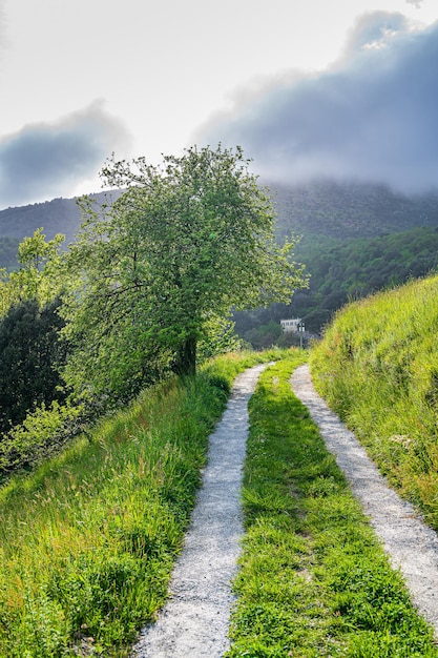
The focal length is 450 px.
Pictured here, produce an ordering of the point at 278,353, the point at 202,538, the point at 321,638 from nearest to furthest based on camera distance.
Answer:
the point at 321,638, the point at 202,538, the point at 278,353

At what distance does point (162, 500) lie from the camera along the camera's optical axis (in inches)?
284

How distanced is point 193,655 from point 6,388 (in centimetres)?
2240

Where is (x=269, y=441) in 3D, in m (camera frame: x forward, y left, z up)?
(10.96, -1.22, -2.74)

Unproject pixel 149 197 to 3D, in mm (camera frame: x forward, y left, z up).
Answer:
(18672, 2868, 5454)

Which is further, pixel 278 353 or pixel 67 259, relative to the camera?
pixel 278 353

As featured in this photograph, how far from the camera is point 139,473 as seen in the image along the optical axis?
7691 mm

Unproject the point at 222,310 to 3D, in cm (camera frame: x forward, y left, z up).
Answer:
(1906, -13, 78)

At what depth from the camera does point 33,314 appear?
83.7ft

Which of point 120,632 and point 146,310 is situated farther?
point 146,310

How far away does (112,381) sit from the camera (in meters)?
17.5

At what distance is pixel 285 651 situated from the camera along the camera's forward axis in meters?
4.16

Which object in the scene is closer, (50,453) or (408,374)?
(408,374)

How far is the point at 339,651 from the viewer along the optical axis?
413 centimetres

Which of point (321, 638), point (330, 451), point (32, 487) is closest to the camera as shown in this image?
point (321, 638)

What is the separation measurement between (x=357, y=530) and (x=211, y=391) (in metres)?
10.4

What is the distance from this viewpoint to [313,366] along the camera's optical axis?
847 inches

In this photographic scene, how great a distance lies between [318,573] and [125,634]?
230 cm

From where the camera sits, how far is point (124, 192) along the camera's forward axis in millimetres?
18859

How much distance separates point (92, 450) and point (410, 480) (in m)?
9.12

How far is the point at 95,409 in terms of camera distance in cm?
2083

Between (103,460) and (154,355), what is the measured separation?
8.85 metres

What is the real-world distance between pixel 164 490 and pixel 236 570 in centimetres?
218
